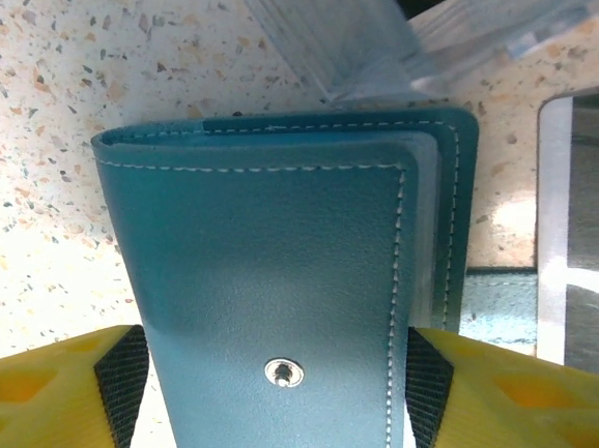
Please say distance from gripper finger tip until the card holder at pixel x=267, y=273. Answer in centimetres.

2.3

